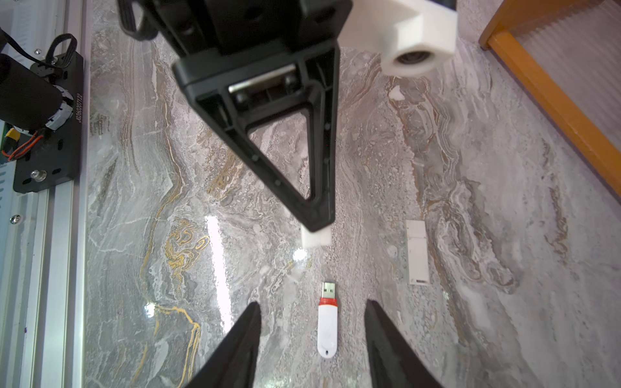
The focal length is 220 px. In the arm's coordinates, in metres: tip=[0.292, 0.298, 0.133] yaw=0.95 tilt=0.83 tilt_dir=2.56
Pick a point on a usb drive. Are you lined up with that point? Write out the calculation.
Usb drive: pixel (326, 321)
Going straight down, the gripper lands at: (316, 296)
Offset right in the picture ≈ 0.009 m
Offset up in the picture ≈ -0.018 m
Picture right, in the arm's axes = (cos(yaw), sin(yaw)) = (cos(0.95), sin(0.95)) = (0.582, 0.813)
Picture up, in the arm's axes = (-sin(yaw), cos(yaw)) = (-0.813, 0.582)
Move = offset right × picture right + offset up × picture up = 0.009 × (0.582, 0.813) + (-0.018) × (-0.813, 0.582) = (0.020, -0.003) m
New position = tip + move = (0.292, 0.298) + (0.020, -0.003) = (0.312, 0.295) m
Length of the move = √(0.020² + (-0.003)²) = 0.02022 m
Lined up (within 0.02 m)? 0.02022 ≥ 0.02, so no
